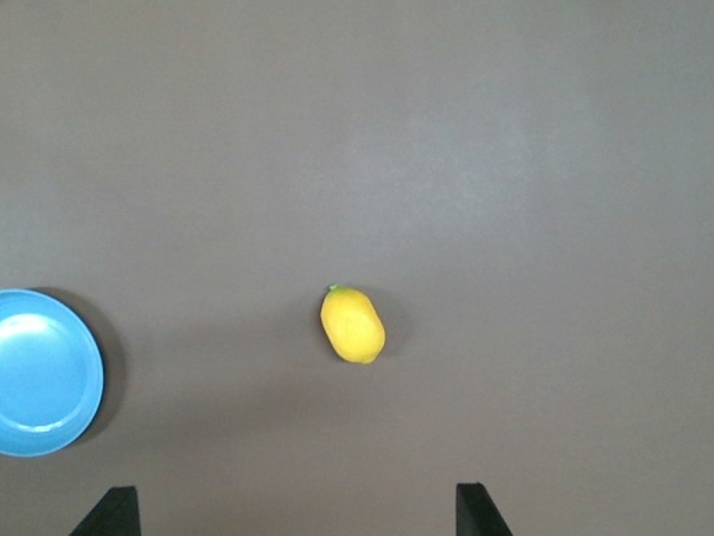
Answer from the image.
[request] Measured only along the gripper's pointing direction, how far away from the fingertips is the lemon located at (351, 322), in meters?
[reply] 0.402 m
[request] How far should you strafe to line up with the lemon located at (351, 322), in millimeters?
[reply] 32 mm to the right
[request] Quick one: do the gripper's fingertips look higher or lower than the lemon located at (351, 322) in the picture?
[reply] lower
